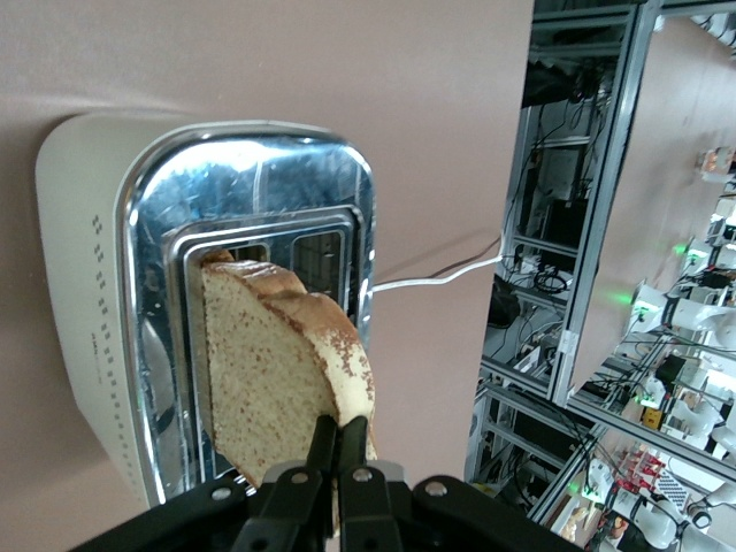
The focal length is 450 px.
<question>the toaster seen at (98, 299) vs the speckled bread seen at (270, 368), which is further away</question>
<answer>the toaster</answer>
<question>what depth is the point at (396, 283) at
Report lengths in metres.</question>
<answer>0.603 metres</answer>
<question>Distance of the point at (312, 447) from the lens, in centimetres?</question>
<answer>13.5 centimetres</answer>
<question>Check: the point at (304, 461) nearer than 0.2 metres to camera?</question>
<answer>yes</answer>
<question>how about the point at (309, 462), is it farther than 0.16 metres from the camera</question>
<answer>no</answer>
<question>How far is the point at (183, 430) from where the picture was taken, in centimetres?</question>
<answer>22.1 centimetres</answer>
